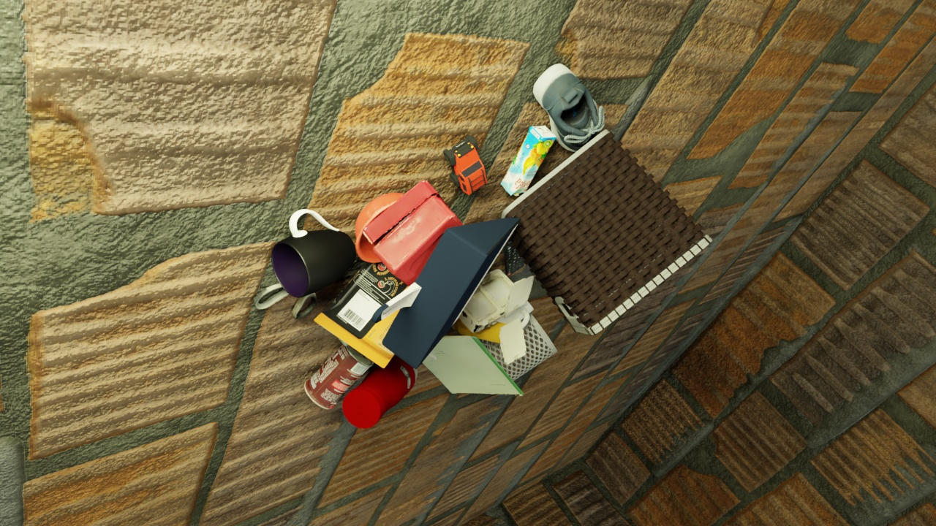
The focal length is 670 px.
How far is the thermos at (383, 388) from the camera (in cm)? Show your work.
Edges: (348, 421), (408, 364)
Actual span parallel to the image plane ≈ 16.4 cm
Span in the image = √((408 − 348)² + (421 − 364)²) = 83 px
Depth = focal length × actual span ÷ span in the image = 670 × 16.4 ÷ 83 = 132.4 cm
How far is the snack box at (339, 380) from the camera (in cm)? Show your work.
Edges: (312, 402), (360, 354)
Actual span parallel to the image plane ≈ 12.7 cm
Span in the image = √((360 − 312)² + (402 − 354)²) = 68 px
Depth = focal length × actual span ÷ span in the image = 670 × 12.7 ÷ 68 = 125.1 cm
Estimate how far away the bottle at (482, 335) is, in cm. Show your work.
Edges: (452, 326), (500, 333)
Actual span parallel to the image plane ≈ 10.0 cm
Span in the image = √((500 − 452)² + (333 − 326)²) = 49 px
Depth = focal length × actual span ÷ span in the image = 670 × 10.0 ÷ 49 = 136.7 cm
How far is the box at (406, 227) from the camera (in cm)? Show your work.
Edges: (380, 261), (445, 202)
Actual span parallel to the image plane ≈ 13.0 cm
Span in the image = √((445 − 380)² + (261 − 202)²) = 88 px
Depth = focal length × actual span ÷ span in the image = 670 × 13.0 ÷ 88 = 99.0 cm
